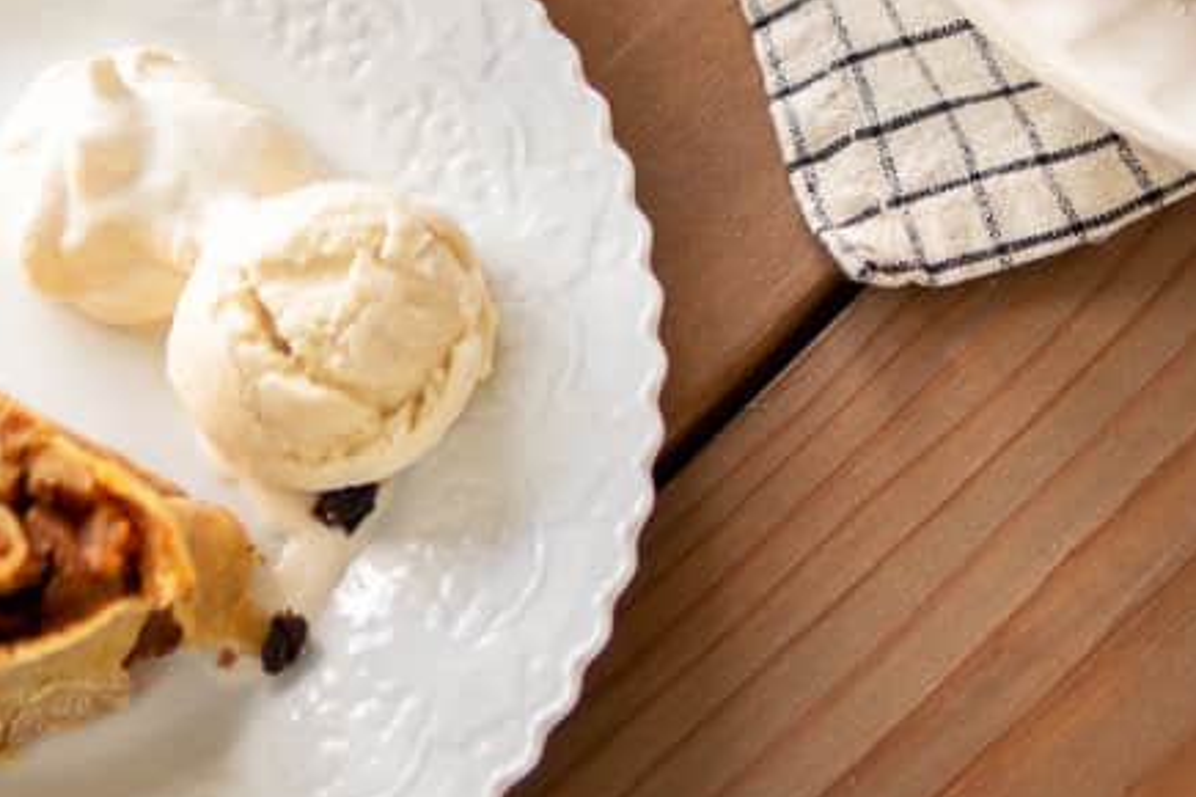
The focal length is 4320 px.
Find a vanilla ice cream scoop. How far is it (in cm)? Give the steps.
Pixel: (331, 336)
Edges: (185, 410), (477, 254)
Size in the image = √((477 − 185)² + (410 − 254)²) = 331 px
Actual size ≈ 5.4 cm
Depth = focal length × actual size ÷ size in the image = 4320 × 5.4 ÷ 331 = 70.5 cm
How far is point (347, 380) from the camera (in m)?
0.701
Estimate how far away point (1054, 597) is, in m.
0.741
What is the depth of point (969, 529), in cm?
74.5
